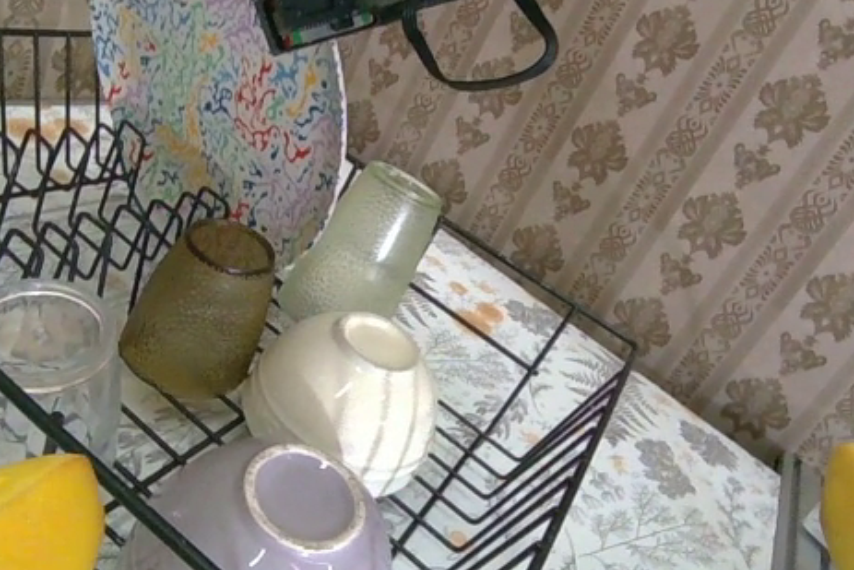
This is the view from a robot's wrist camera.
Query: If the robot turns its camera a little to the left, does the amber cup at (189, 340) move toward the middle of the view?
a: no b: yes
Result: b
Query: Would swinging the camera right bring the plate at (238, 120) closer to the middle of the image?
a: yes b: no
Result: b
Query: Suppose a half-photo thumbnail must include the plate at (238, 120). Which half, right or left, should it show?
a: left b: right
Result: a
